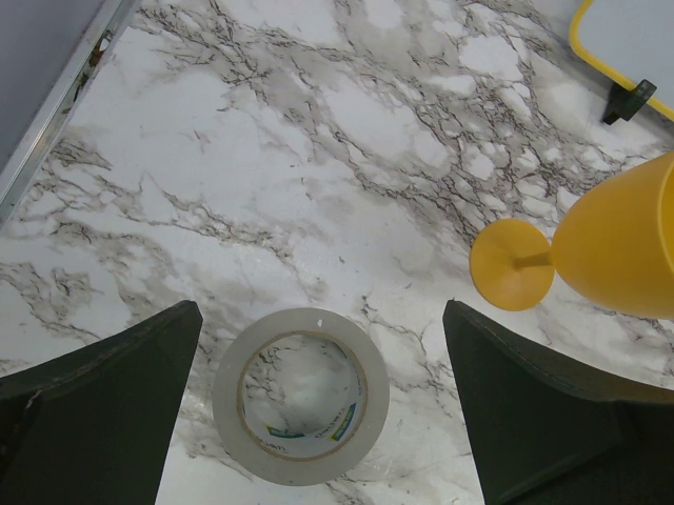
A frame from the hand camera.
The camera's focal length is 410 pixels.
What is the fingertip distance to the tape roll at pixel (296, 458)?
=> 0.146 m
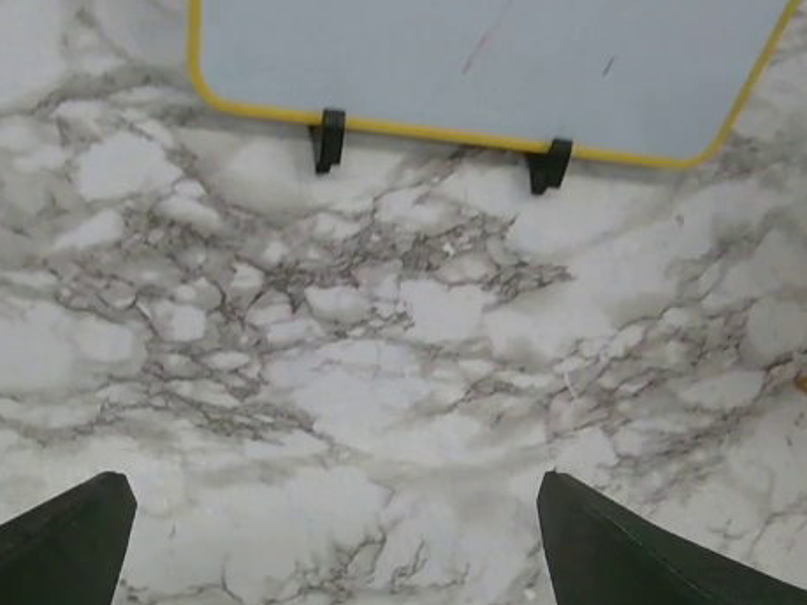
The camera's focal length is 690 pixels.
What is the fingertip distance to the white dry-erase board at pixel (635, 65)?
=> 0.388 m
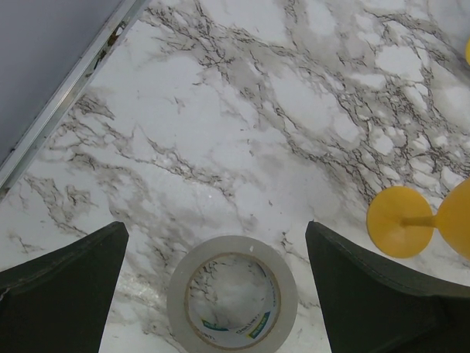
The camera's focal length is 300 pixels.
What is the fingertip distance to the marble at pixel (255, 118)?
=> 0.195 m
